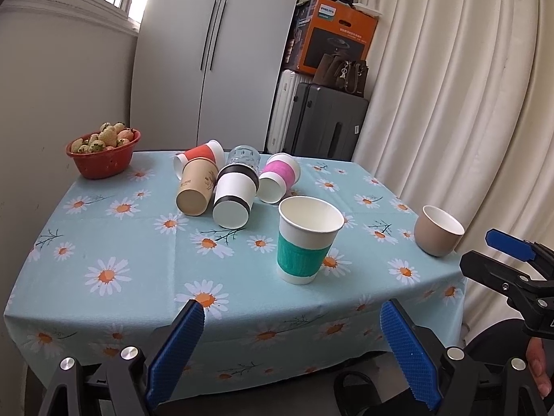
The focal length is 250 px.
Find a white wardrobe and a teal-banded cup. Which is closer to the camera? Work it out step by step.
White wardrobe: pixel (213, 34), depth: about 112.1 cm
Teal-banded cup: pixel (312, 238), depth: about 25.6 cm
Comparison: 25.6 < 112.1
Answer: teal-banded cup
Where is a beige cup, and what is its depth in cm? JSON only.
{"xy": [439, 231], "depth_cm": 38.9}
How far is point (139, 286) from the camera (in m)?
0.242
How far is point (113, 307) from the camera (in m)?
0.210
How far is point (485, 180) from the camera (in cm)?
68.4
